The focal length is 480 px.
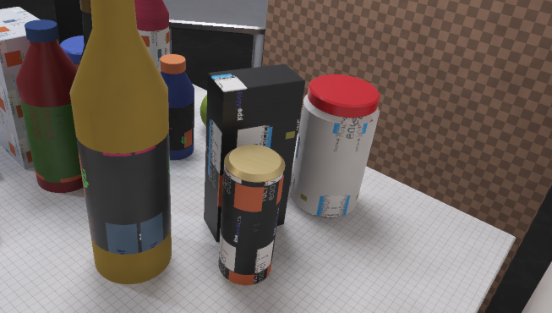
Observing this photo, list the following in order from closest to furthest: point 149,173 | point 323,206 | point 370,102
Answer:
point 149,173, point 370,102, point 323,206

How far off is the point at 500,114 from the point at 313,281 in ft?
1.87

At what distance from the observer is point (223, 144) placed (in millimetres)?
444

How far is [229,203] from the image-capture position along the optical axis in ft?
1.37

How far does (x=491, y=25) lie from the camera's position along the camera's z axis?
2.701 feet

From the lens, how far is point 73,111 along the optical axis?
1.205ft

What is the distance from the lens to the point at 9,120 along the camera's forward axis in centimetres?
55.1

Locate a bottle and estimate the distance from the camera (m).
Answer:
(49, 108), 0.491 m

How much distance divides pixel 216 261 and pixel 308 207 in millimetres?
128

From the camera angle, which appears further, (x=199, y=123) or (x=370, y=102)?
(x=199, y=123)

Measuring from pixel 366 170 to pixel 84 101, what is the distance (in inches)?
16.03

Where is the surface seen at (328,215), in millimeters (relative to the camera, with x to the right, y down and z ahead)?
(60, 67, 556)

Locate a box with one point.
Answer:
(249, 120)

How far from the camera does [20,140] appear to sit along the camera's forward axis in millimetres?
557

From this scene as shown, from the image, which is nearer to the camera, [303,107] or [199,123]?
[303,107]

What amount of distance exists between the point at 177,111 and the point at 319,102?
0.19m

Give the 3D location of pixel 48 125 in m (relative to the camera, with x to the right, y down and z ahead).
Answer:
(-0.241, -0.033, 0.501)

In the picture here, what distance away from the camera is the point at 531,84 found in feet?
2.70

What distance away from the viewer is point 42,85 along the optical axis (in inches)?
18.82
